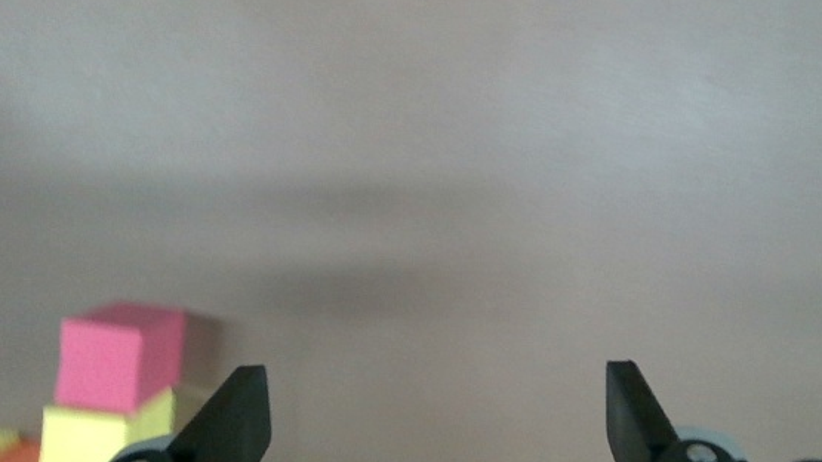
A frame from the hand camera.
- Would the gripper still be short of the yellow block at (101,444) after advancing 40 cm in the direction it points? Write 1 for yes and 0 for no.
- 0
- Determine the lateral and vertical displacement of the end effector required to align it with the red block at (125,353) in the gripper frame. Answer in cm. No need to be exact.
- 24 cm to the left, 10 cm down.
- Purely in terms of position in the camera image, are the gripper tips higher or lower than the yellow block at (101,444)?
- Higher.
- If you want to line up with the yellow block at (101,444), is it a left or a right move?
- Left.
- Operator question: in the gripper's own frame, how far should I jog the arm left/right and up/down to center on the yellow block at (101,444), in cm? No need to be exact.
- 25 cm to the left, 17 cm down.
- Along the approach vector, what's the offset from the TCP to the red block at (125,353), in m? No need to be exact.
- 0.23 m.
